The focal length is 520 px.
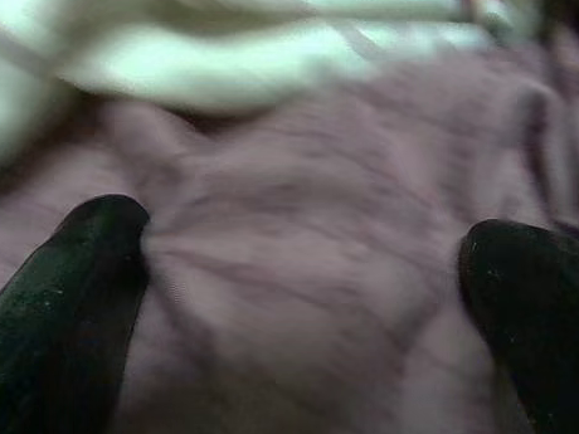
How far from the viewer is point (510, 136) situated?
102 mm

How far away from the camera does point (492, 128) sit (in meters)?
0.102

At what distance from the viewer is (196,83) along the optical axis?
96mm

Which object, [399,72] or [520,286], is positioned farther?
[399,72]

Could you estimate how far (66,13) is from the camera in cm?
8.4

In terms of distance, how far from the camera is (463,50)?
107 mm

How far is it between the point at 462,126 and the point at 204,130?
0.051 metres

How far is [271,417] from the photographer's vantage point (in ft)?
0.254

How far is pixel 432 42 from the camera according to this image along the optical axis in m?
0.108

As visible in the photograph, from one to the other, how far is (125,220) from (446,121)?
0.065 m

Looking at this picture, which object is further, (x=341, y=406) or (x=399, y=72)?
(x=399, y=72)

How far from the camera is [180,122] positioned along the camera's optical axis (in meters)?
0.097

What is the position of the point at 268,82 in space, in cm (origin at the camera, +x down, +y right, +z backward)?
(-2.6, -0.4, -9.9)

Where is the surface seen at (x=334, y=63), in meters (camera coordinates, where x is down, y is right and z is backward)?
(-0.031, 0.009, -0.102)

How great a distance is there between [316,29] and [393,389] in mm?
70

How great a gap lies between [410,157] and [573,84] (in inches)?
1.43

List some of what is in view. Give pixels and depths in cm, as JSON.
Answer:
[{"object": "white underside", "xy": [126, 14], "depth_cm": 8.9}]
